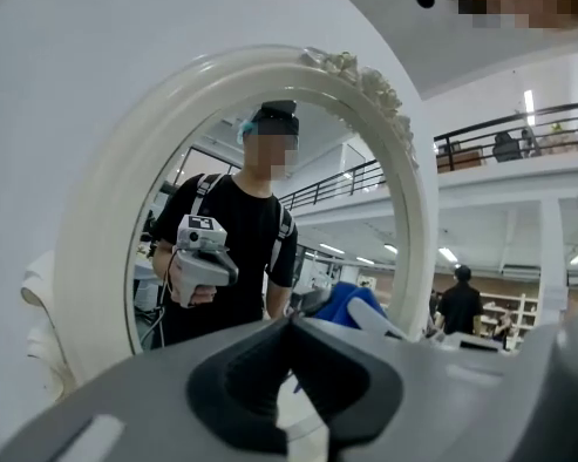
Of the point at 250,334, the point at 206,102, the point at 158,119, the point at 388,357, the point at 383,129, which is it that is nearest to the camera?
the point at 388,357

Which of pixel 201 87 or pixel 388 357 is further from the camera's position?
pixel 201 87

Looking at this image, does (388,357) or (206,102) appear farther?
(206,102)

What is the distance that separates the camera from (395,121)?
0.885 ft

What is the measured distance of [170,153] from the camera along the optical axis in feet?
0.431

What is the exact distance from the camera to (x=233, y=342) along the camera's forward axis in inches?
2.84

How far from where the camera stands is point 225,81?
13.0 centimetres

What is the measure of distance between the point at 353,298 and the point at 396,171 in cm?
27.5

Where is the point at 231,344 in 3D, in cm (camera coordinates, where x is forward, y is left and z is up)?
(7.1, 2.6, -5.2)

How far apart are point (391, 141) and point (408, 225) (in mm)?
179

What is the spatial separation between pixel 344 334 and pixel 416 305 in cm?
35.7

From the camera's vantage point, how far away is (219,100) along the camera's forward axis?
14.2 cm

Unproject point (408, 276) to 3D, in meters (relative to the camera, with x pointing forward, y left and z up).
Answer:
(0.337, -0.258, -0.097)

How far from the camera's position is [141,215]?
4.91 inches

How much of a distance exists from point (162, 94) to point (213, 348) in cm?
17.9

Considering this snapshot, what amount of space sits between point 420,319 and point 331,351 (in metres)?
0.392

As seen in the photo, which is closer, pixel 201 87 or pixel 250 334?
pixel 250 334

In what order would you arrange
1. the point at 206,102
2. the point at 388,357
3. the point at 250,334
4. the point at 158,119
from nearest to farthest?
the point at 388,357 < the point at 250,334 < the point at 158,119 < the point at 206,102

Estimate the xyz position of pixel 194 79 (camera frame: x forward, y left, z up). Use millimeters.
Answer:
(113, 81, 131)

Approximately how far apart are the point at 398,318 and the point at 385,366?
1.184 feet

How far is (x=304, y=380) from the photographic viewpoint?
0.089 meters

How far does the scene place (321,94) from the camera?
23.2 cm

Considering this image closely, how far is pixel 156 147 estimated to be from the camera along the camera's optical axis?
0.364 feet
